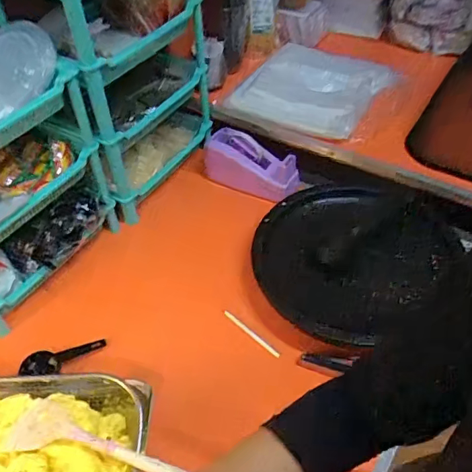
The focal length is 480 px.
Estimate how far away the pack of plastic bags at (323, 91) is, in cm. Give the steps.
Endpoints: (223, 106), (401, 75)
Actual span ≈ 39.5 cm
Apparent span = √((401 - 223)² + (106 - 75)²) = 181 px
Depth = focal length · actual span / apparent span = 480 · 39.5 / 181 = 104.8 cm
